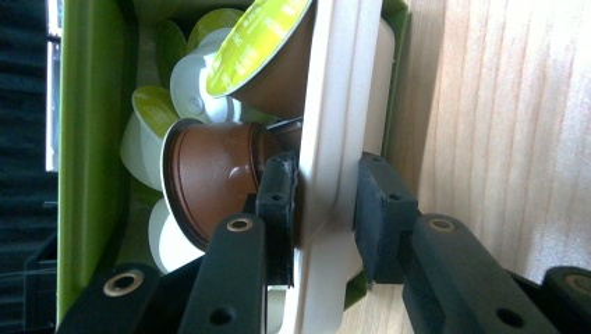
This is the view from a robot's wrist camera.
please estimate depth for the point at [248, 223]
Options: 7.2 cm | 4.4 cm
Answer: 7.2 cm
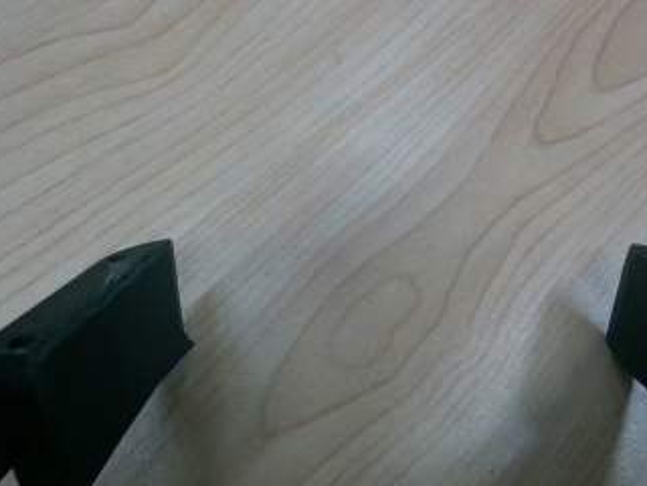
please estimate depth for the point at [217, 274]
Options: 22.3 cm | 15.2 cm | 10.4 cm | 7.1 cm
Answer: 10.4 cm
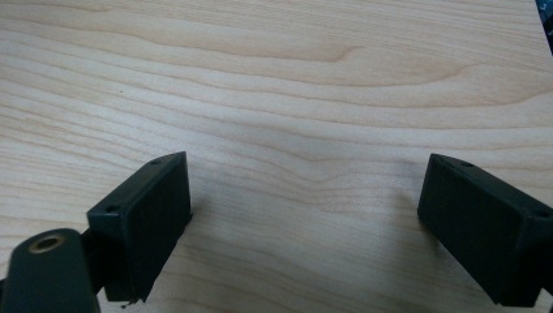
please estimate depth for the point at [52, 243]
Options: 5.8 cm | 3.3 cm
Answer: 5.8 cm
